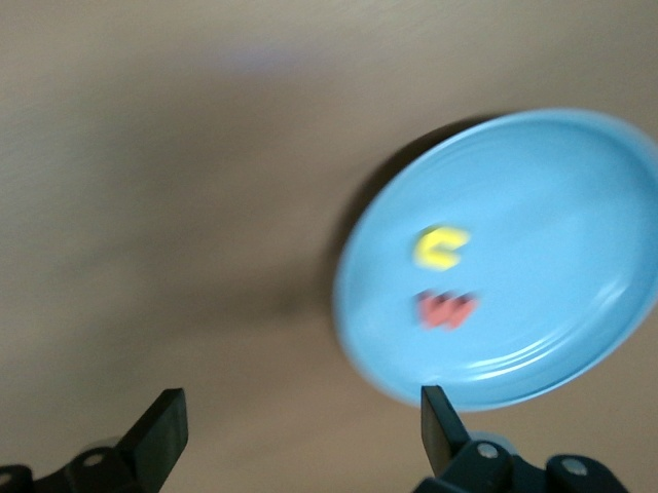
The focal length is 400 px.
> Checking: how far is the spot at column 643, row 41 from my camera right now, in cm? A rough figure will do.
Around 20 centimetres
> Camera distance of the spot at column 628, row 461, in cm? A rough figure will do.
Around 36 centimetres
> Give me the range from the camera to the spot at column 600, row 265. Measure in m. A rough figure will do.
Around 0.25 metres
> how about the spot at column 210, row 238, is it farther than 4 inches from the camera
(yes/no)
Yes
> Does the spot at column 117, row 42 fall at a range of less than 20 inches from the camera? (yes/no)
Yes
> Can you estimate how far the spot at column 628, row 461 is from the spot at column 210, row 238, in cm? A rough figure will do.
Around 42 centimetres
